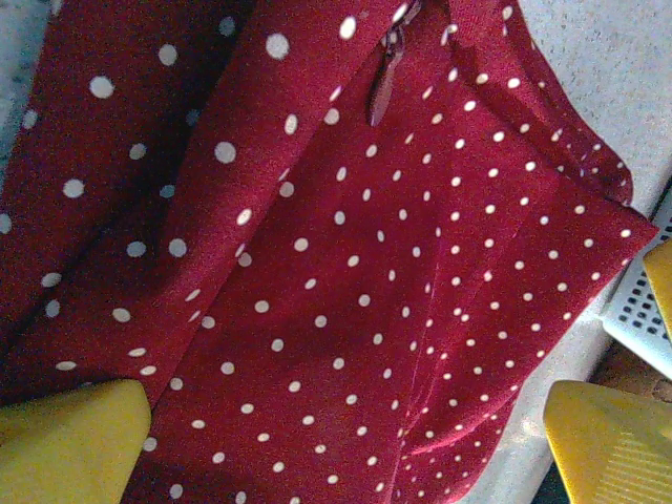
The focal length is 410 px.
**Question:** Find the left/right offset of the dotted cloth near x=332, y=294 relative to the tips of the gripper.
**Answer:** Left by 0.1 in.

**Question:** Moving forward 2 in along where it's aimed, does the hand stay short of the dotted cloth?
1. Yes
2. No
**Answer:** 2. No

